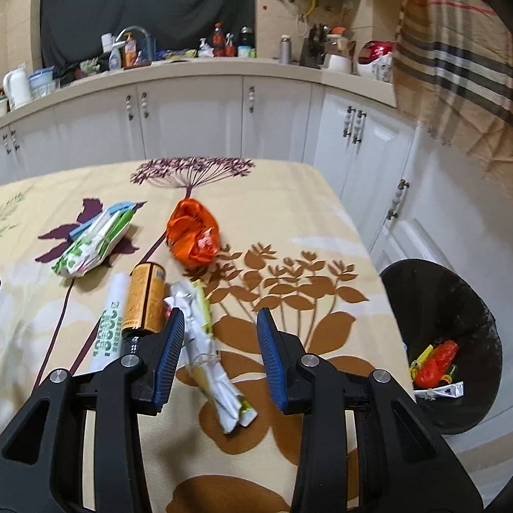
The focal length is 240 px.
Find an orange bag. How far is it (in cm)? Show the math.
Pixel: (192, 237)
Edge pixels: (173, 254), (211, 214)
Size in the image = sqrt((211 - 173)^2 + (254 - 214)^2) = 55 px
True size: about 4.3 cm
Depth = focal length * true size / size in the image = 240 * 4.3 / 55 = 18.8 cm
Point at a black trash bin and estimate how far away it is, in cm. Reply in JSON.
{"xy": [429, 294], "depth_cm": 29.3}
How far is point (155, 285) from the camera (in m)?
0.15
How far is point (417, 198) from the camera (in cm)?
43.0
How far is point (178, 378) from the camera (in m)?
0.13
